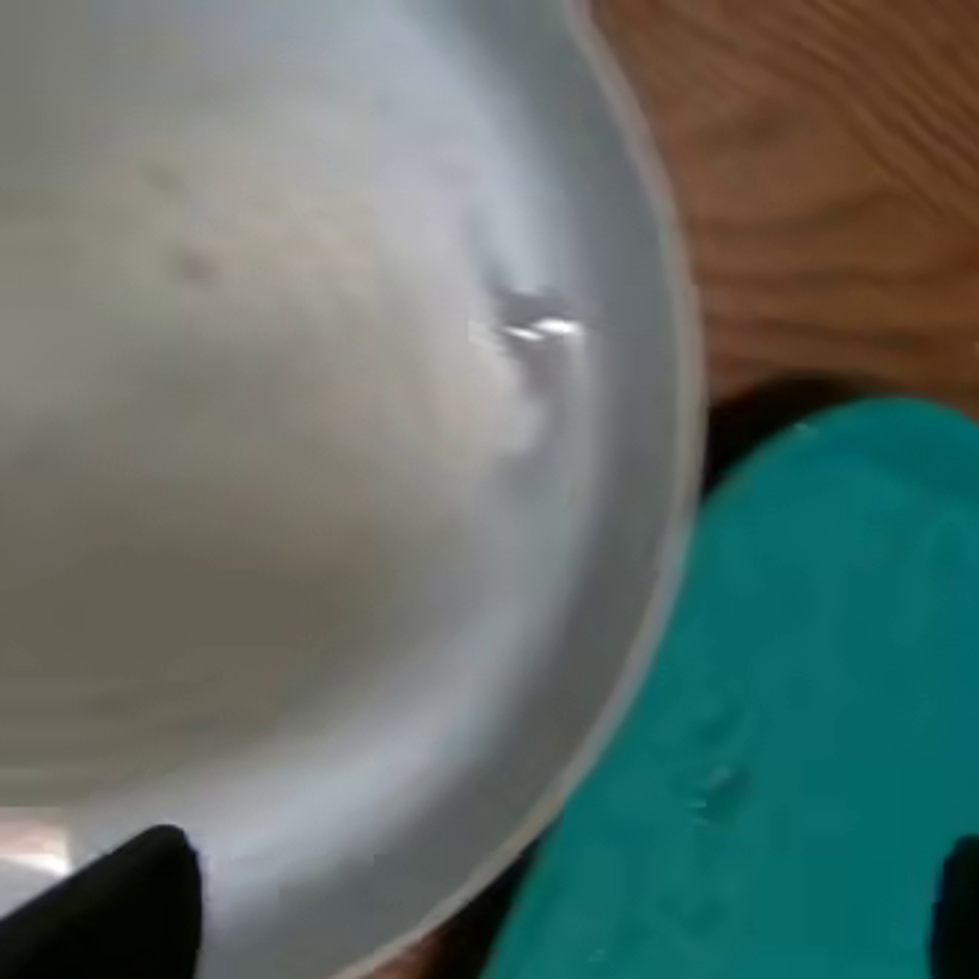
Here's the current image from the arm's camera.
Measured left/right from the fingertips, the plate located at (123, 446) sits 0.07 meters left.
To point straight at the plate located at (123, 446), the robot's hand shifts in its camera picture up.
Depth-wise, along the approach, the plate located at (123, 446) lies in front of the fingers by 0.06 meters.
